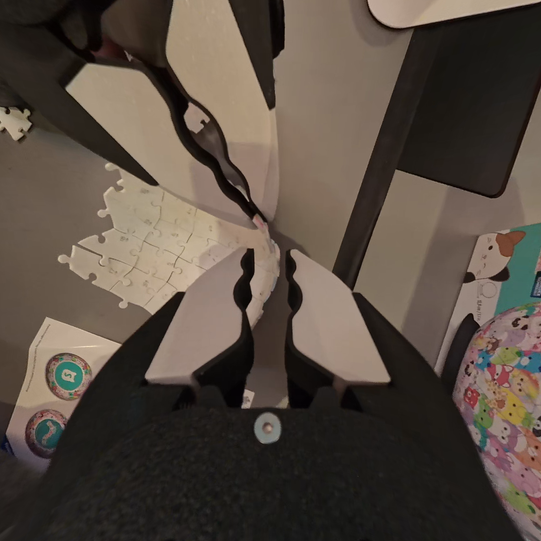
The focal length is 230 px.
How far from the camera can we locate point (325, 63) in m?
0.208

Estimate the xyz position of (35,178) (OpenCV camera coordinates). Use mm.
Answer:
(-227, -89, 219)

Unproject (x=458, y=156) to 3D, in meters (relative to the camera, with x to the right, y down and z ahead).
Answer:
(0.166, -0.101, 0.202)

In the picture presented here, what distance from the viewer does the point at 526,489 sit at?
0.379 feet

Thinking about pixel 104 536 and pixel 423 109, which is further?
pixel 423 109

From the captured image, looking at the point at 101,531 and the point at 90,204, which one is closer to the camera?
the point at 101,531

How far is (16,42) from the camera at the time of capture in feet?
0.230

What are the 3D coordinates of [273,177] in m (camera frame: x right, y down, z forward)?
(0.001, -0.046, 0.112)

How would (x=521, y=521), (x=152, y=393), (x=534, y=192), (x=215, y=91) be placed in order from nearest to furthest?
(x=152, y=393) < (x=215, y=91) < (x=521, y=521) < (x=534, y=192)

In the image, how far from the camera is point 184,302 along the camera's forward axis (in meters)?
0.088

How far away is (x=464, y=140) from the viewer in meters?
0.202

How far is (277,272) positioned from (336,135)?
0.153 meters

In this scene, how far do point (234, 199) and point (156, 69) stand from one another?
55mm

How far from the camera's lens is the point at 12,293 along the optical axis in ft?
0.717

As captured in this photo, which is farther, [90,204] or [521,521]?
[90,204]

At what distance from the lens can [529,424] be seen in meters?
0.123

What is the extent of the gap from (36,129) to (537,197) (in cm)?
46.5

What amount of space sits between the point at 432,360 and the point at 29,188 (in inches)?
16.06

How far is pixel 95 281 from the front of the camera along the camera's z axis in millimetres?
165

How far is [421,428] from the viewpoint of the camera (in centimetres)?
5.3

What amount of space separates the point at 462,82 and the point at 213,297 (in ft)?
0.936

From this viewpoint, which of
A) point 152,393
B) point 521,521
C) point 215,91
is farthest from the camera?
point 521,521

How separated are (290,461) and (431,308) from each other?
0.687 feet
